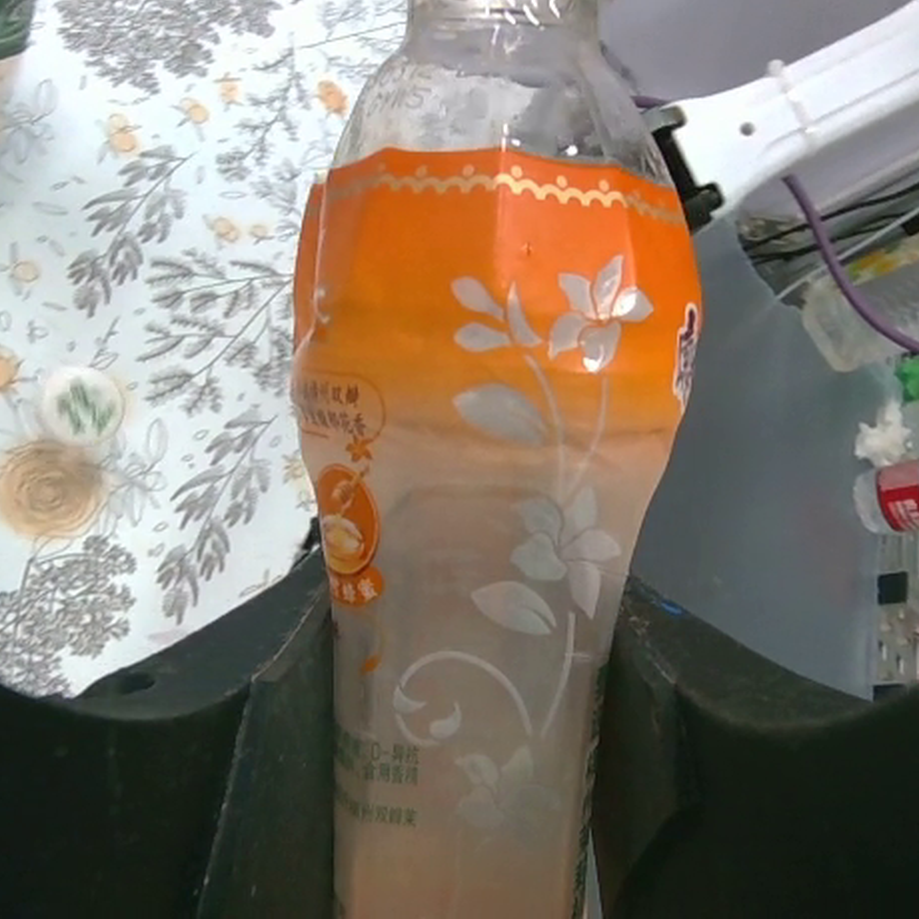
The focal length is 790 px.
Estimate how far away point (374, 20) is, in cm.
51.4
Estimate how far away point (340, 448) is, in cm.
8.8
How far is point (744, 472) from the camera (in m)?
0.630
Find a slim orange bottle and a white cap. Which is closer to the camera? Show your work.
Slim orange bottle: pixel (500, 310), depth ≈ 8.0 cm
White cap: pixel (82, 400), depth ≈ 33.8 cm
Depths: 8.0 < 33.8
Closer: slim orange bottle
